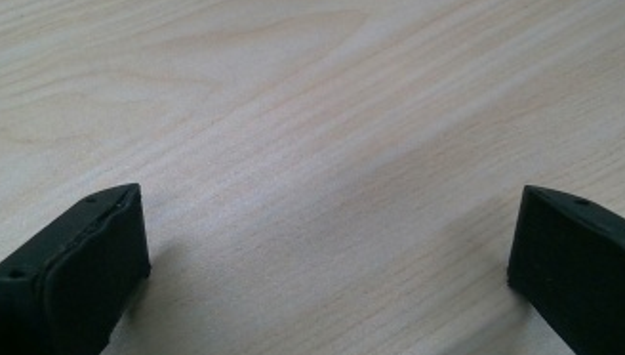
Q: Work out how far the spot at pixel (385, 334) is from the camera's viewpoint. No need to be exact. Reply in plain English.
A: Maybe 0.09 metres.
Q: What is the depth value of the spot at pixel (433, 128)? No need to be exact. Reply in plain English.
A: I'd say 0.12 metres.
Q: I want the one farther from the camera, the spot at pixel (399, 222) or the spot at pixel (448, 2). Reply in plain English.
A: I think the spot at pixel (448, 2).
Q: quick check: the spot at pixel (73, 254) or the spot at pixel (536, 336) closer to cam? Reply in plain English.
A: The spot at pixel (73, 254) is closer to the camera.
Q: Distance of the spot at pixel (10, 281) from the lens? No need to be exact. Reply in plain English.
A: Roughly 0.05 metres from the viewpoint.
